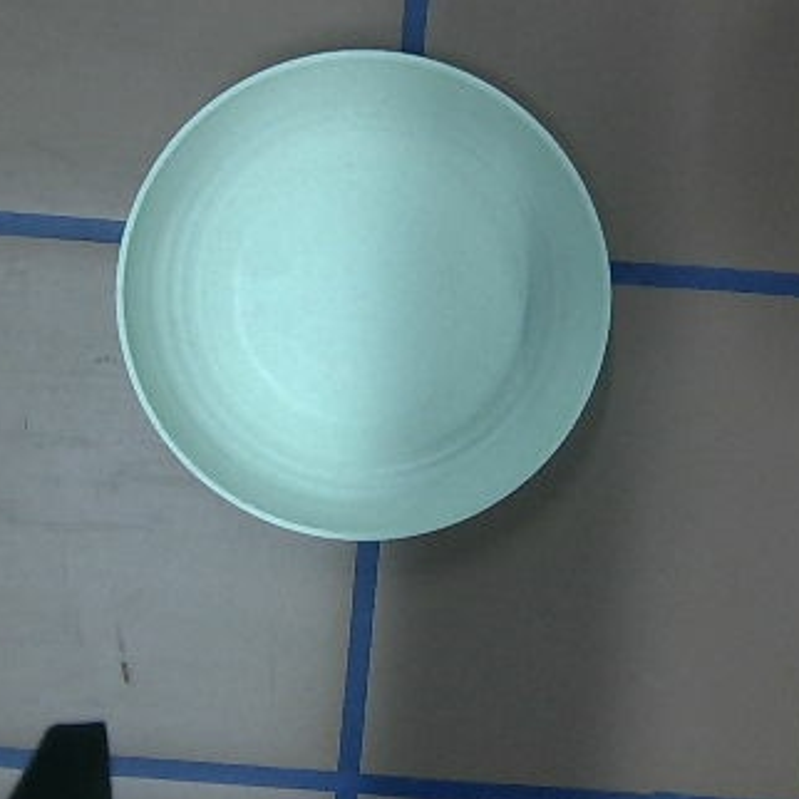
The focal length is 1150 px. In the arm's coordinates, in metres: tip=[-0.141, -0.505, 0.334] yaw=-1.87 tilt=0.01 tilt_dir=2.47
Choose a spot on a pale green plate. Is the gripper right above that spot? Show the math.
Pale green plate: at (366, 269)
Going straight down, the gripper lands at: (397, 377)
Error right in the image ~ -0.013 m
Error up in the image ~ 0.047 m
Image right, in the arm's axes = (cos(yaw), sin(yaw)) = (cos(-1.87), sin(-1.87)) = (-0.295, -0.956)
Image up, in the arm's axes = (-sin(yaw), cos(yaw)) = (0.956, -0.295)
Move = error right * image right + error up * image up = -0.013 * (-0.295, -0.956) + 0.047 * (0.956, -0.295) = (0.049, -0.001) m
Target = tip + move = (-0.141, -0.505) + (0.049, -0.001) = (-0.092, -0.506) m
Distance to move = sqrt(0.049**2 + (-0.001)**2) = 0.049 m
Lined up (within 0.02 m)? 0.049 >= 0.02, so no
